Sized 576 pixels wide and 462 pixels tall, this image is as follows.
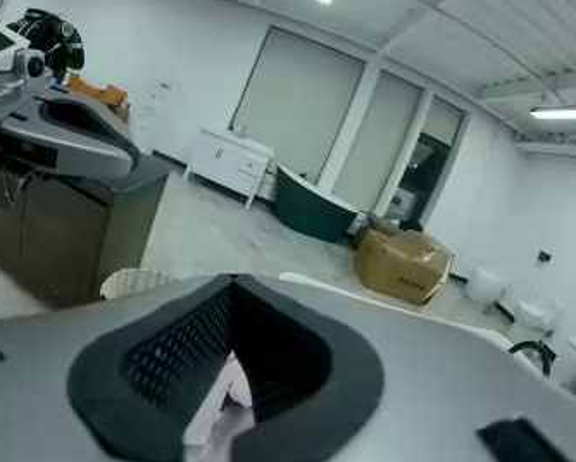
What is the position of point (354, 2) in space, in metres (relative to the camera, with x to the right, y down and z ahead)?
(0.912, -2.538, 2.280)

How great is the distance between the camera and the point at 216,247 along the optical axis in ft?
7.275

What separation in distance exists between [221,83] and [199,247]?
102.54 inches

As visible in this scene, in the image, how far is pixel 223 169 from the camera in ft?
10.716

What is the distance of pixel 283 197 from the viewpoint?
3400 millimetres

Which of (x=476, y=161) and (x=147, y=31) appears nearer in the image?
(x=147, y=31)

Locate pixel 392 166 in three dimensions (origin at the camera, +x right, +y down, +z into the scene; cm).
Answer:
(163.2, -92.5, 391.9)

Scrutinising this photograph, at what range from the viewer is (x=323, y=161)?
386.4 centimetres

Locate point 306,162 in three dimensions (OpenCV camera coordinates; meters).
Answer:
(0.290, -1.006, 3.863)

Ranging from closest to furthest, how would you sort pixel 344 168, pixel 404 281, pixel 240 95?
pixel 404 281, pixel 240 95, pixel 344 168

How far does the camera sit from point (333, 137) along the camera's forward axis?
373.2cm

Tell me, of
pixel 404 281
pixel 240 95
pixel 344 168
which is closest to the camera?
pixel 404 281

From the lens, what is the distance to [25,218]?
0.707 metres

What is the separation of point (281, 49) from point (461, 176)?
11.220 feet

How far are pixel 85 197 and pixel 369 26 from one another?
370.8 cm

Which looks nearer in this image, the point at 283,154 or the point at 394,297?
the point at 394,297

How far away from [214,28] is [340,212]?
10.673ft

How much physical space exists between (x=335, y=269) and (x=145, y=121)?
3.209 metres

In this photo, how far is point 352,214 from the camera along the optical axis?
11.483ft

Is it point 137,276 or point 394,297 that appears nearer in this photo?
point 137,276

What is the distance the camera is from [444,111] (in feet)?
11.996

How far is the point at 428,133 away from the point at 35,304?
4.808 meters

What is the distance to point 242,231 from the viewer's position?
107.27 inches
